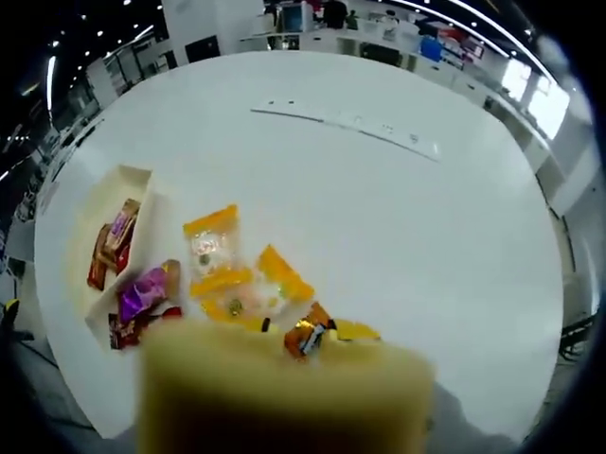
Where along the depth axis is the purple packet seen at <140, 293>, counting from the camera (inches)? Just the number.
4.7
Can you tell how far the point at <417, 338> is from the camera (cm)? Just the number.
12.0
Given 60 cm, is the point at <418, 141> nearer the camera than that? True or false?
true
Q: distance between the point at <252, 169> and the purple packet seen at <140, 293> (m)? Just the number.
0.165
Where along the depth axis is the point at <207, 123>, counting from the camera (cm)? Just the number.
26.6
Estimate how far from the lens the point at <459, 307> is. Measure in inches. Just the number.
5.0
